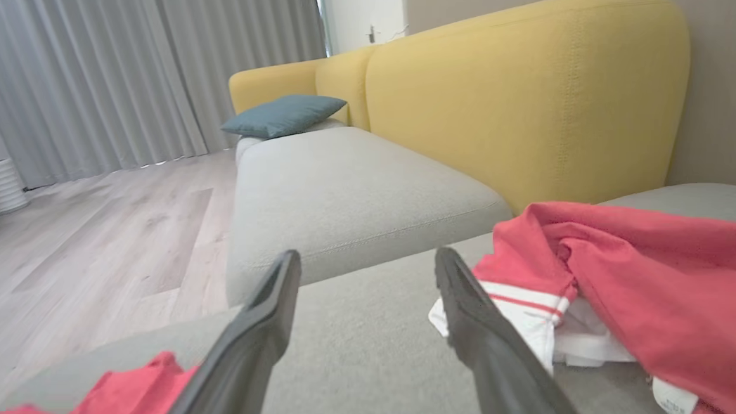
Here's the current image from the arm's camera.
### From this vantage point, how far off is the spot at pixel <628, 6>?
I'd say 55.9 centimetres.

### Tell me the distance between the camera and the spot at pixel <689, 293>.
Roughly 21.8 centimetres from the viewpoint.

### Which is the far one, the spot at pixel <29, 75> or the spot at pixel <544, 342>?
The spot at pixel <29, 75> is farther.

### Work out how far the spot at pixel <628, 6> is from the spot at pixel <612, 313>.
It comes to 58.3 centimetres.

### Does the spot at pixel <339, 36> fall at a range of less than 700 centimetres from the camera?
Yes.

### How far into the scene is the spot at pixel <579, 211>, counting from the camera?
26.5 centimetres, roughly.

